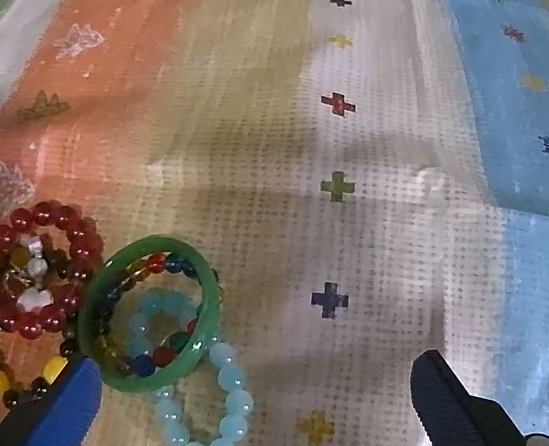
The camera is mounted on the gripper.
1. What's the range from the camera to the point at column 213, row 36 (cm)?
The depth is 27.2 centimetres.
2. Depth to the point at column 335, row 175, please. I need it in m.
Roughly 0.214 metres from the viewpoint.
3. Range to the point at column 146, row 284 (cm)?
The depth is 19.6 centimetres.
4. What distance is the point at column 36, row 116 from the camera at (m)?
Approximately 0.246 metres.
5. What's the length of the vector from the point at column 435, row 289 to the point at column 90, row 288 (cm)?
It comes to 16.3 centimetres.
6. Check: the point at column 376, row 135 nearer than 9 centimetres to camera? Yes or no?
No.
